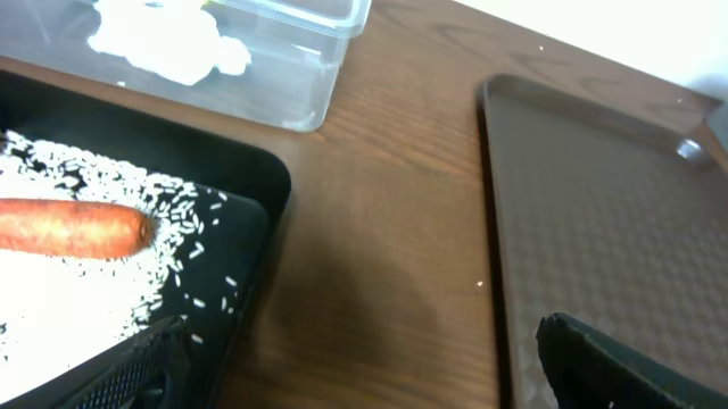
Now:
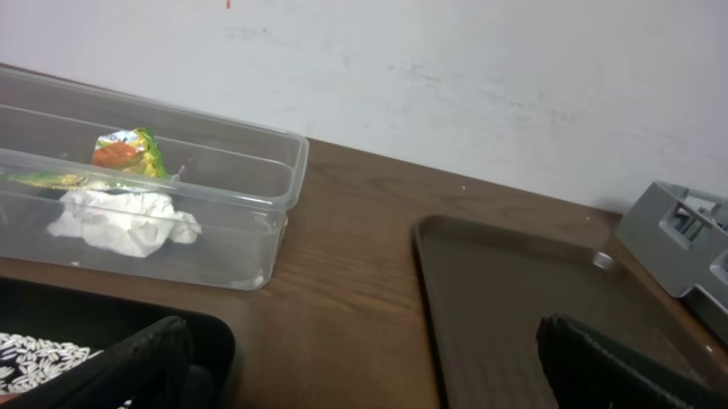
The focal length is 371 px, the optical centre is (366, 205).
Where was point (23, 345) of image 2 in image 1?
[83, 159]
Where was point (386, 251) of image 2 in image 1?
[447, 109]
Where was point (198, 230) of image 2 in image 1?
[247, 59]
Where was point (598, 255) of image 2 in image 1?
[685, 142]
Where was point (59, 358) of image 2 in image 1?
[119, 175]
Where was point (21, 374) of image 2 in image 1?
[85, 185]
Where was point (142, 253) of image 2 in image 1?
[189, 81]
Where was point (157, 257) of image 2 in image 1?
[204, 87]
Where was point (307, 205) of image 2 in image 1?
[364, 47]
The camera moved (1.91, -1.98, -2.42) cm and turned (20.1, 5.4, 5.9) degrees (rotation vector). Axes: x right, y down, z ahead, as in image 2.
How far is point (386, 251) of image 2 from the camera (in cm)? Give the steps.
In image 1: (447, 109)
Lens distortion: small
Without the rotation = (447, 109) rotated by (-20.1, -5.4, -5.9) degrees = (406, 236)
Parallax in x = 406 - 386 = 20 px
Pixels from centre = 406 - 366 = 40 px
Depth = (focal length * move right - pixels from centre * move ahead) / parallax = (371 * 1.91 - 40 * (-2.42)) / 20 = (708.61 - (-96.8)) / 20 = 805.41 / 20 = 40.3 cm
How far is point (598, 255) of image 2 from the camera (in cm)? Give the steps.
In image 1: (685, 142)
Lens distortion: small
Without the rotation = (685, 142) rotated by (-20.1, -5.4, -5.9) degrees = (625, 245)
Parallax in x = 625 - 598 = 27 px
Pixels from centre = 625 - 366 = 259 px
Depth = (focal length * move right - pixels from centre * move ahead) / parallax = (371 * 1.91 - 259 * (-2.42)) / 27 = (708.61 - (-626.78)) / 27 = 1335.39 / 27 = 49.5 cm
